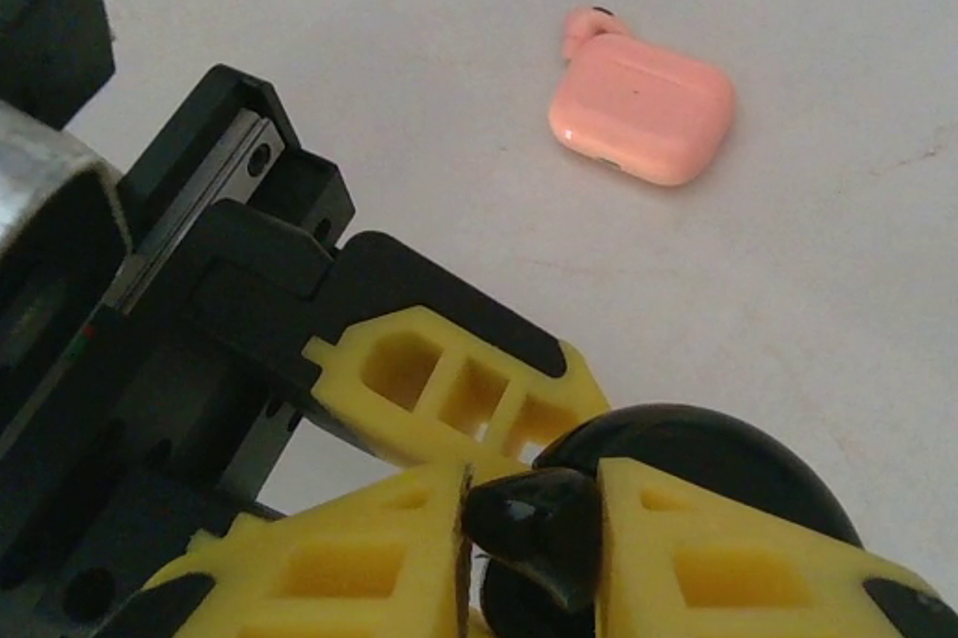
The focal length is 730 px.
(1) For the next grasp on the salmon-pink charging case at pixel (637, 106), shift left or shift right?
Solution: From what I can see, right.
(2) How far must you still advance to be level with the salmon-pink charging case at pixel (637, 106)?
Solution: Estimated 16.7 cm.
